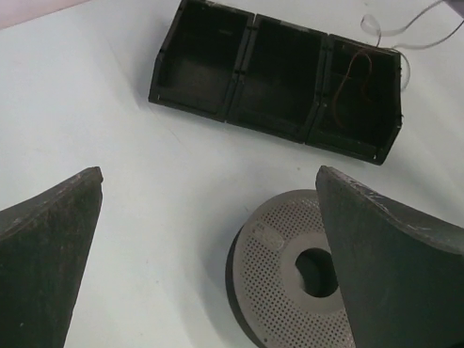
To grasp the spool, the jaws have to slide right.
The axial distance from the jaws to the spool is 37 millimetres.
